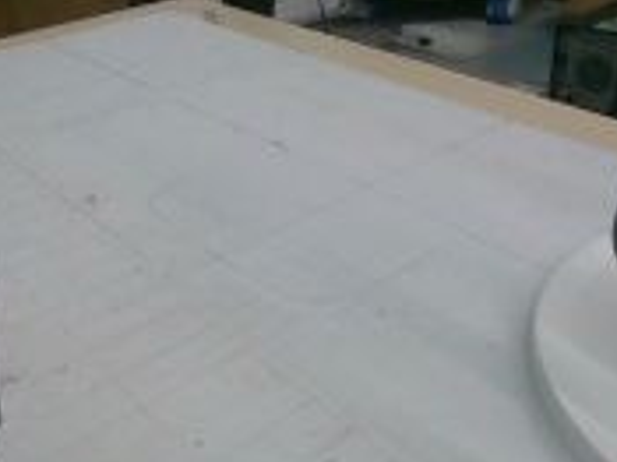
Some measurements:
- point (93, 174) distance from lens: 437 millimeters
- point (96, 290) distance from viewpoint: 336 millimeters
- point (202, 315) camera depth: 320 millimeters
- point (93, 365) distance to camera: 293 millimeters
